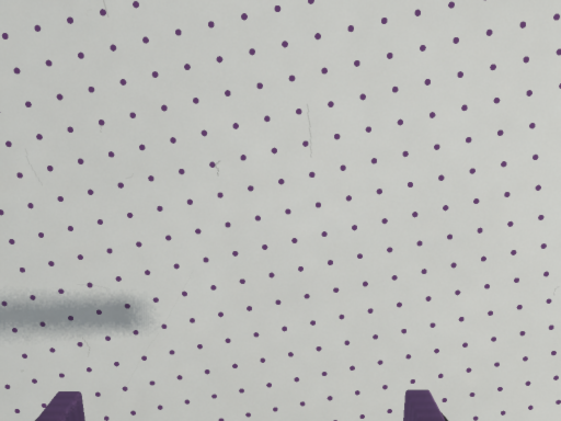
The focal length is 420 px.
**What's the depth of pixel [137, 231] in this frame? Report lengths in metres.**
0.162 m.

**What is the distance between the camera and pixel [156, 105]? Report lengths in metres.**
0.152 m.

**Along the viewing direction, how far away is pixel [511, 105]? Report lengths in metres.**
0.153 m.

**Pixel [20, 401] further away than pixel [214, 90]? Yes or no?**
Yes.

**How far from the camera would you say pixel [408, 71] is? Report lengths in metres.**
0.150 m.

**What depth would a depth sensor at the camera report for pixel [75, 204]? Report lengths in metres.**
0.160 m.

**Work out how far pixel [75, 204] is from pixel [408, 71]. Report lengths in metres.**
0.132 m.

